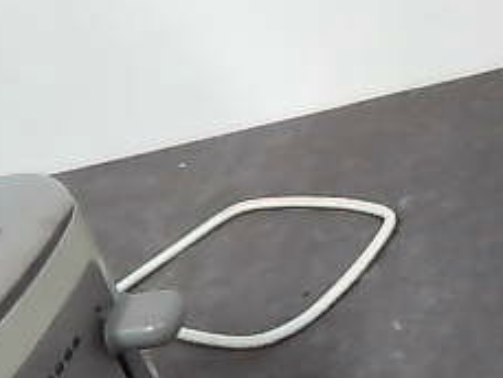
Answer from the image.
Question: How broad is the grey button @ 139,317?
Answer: 2.9 centimeters

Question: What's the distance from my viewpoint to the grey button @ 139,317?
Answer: 36.8 centimeters

